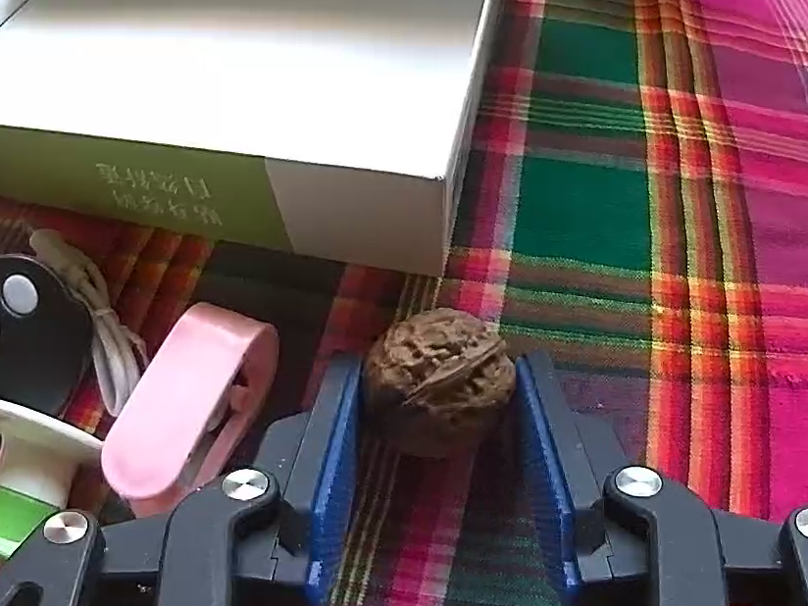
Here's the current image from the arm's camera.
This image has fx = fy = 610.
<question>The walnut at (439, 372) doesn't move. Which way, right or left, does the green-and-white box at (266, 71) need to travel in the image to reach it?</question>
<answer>right</answer>
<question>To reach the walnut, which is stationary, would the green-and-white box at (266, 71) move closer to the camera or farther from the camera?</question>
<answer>closer</answer>
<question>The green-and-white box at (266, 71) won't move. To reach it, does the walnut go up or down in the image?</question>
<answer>up</answer>
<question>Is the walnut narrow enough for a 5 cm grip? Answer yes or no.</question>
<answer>yes</answer>
